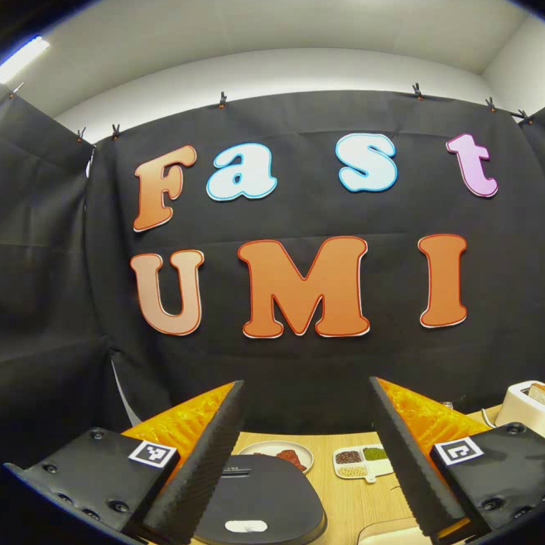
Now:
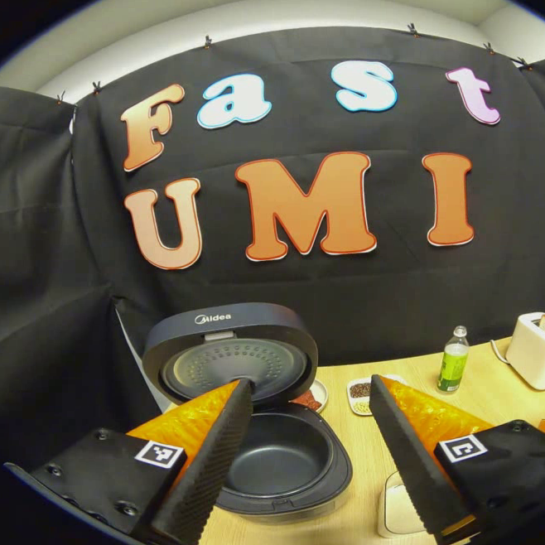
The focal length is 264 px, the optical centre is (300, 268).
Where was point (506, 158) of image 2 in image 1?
[501, 232]
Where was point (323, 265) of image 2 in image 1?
[317, 345]
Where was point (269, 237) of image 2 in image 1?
[266, 316]
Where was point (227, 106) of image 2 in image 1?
[235, 178]
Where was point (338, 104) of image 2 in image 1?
[340, 184]
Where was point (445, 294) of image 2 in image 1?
[436, 372]
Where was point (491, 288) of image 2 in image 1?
[483, 363]
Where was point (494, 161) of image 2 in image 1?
[489, 237]
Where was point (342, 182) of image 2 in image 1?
[339, 267]
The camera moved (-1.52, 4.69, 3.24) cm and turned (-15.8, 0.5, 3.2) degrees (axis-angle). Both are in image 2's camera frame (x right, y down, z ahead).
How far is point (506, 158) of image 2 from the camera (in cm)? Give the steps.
Match in image 1: (501, 232)
Lens distortion: too large to triangulate
Depth ≈ 55.6 cm
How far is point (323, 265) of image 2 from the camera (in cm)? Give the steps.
Match in image 1: (317, 345)
Lens distortion: too large to triangulate
Depth ≈ 71.0 cm
